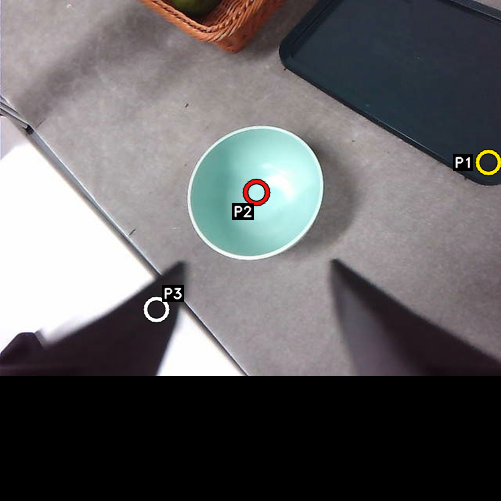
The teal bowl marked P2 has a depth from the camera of 351 mm.
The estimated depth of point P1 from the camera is 307 mm.
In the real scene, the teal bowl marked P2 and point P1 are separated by 208 mm, point to point.
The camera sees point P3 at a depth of 93 mm.
